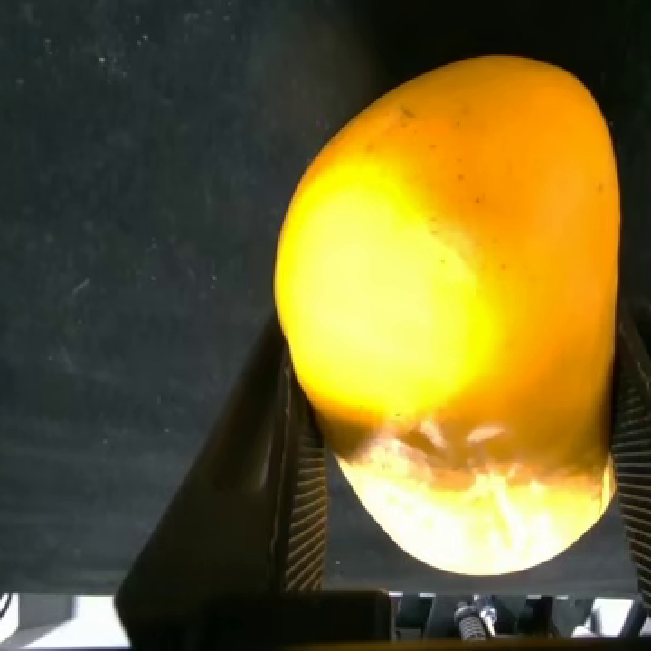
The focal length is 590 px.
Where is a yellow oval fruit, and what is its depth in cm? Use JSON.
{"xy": [447, 250], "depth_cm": 7.1}
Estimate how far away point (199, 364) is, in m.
0.146
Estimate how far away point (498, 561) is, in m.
0.104
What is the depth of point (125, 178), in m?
0.104
